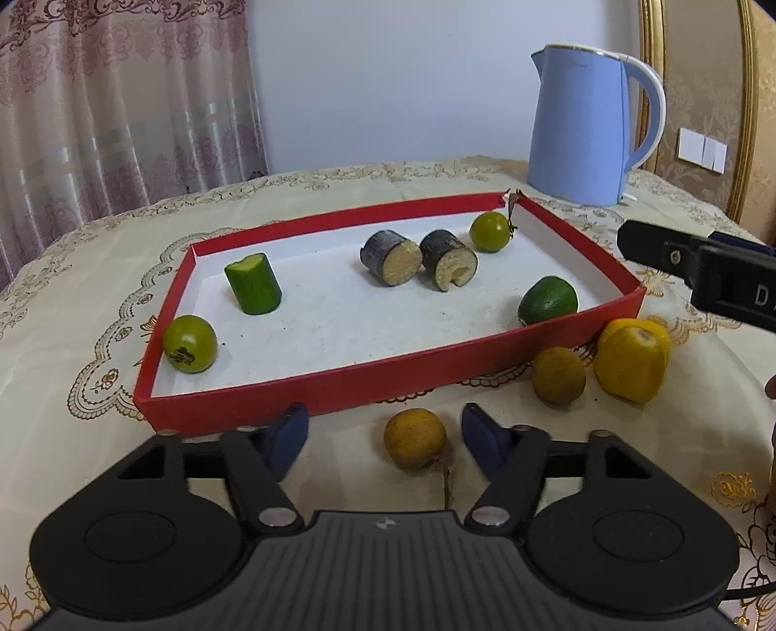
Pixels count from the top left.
Calculate the distance from the red tray at pixel <388, 384> to the light blue kettle at pixel <580, 131>. (Unit: meters)
0.440 m
How wide does the small yellow-brown fruit at pixel <415, 438> measure? (Unit: meters)
0.028 m
What's the as-the-crow-flies distance from the larger yellow fruit at pixel <631, 362> to the green half fruit at pixel <548, 300>? (Unit: meters)
0.065 m
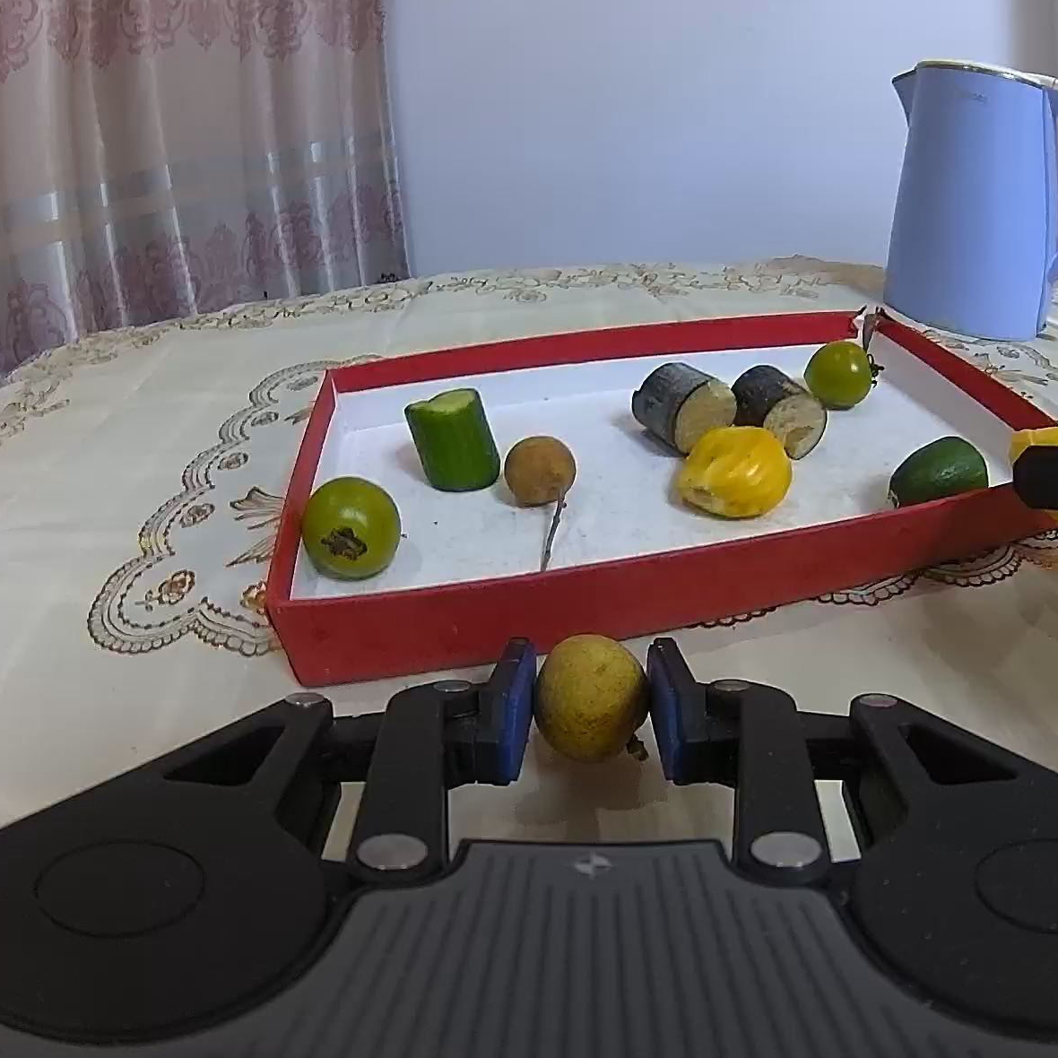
Calculate the distance from the shallow red box at pixel <561, 597> to the cucumber chunk at pixel <454, 437>. (Unit: meters)
0.106 m
How wide does the brown longan measure? (Unit: meters)
0.029 m
What's the as-the-crow-flies distance from the small yellow-brown round fruit at pixel <590, 696> to the brown longan at pixel <541, 472>? (Unit: meters)
0.133 m
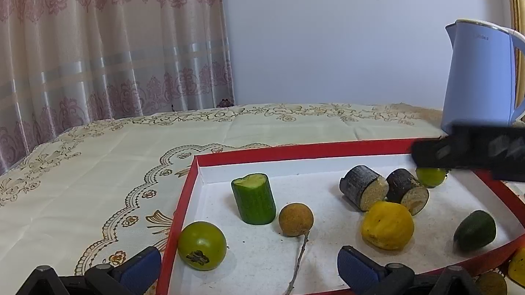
Calculate the distance from the stem at pixel <297, 265> to the patterned tablecloth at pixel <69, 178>. (Unit: meters)
0.357 m
How wide does the green tomato measure? (Unit: meters)
0.035 m
What's the as-the-crow-flies distance from the green tomato at pixel <202, 246> to the dark green fruit at pixel <475, 231>? (Unit: meters)
0.210 m
